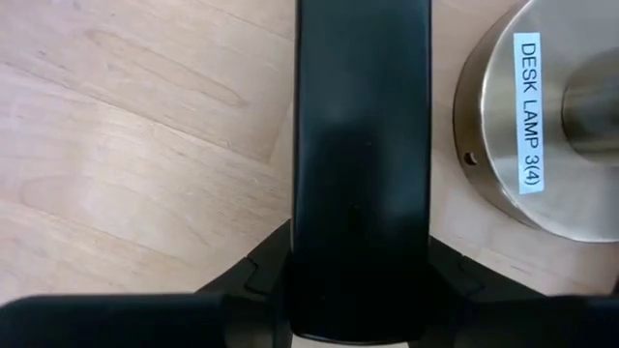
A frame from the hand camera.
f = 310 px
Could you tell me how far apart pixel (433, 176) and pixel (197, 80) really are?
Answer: 0.100 m.
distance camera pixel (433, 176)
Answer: 0.126 m.
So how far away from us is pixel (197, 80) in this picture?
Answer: 0.119 m.
